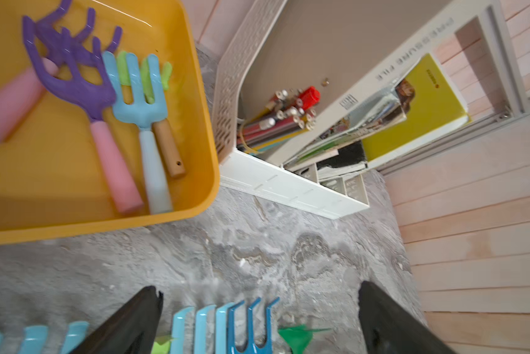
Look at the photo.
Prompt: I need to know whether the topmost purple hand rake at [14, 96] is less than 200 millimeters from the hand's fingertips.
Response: no

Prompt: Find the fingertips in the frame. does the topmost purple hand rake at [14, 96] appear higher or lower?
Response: higher

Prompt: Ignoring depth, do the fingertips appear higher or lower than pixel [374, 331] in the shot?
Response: higher

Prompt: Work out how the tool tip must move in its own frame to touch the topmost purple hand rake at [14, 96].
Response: left: 240 millimeters, up: 60 millimeters, forward: 153 millimeters

